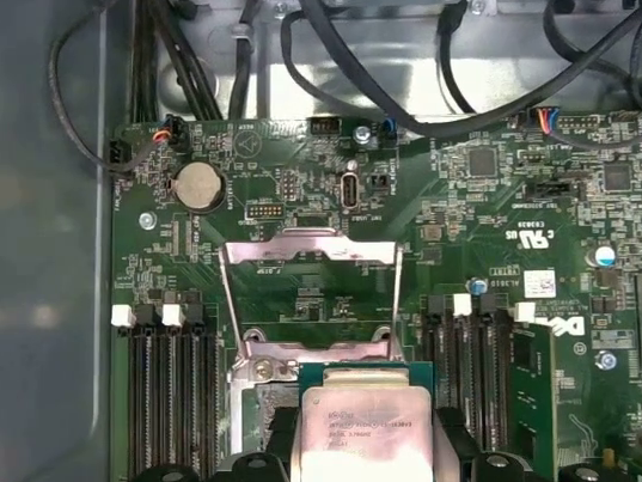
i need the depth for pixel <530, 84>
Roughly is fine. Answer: 22 cm
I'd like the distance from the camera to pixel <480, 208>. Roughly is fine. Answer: 20 cm
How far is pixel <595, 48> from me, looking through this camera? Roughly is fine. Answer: 19 cm
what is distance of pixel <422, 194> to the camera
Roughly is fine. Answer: 20 cm
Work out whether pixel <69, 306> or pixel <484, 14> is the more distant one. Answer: pixel <484, 14>
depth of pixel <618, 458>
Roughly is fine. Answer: 18 cm
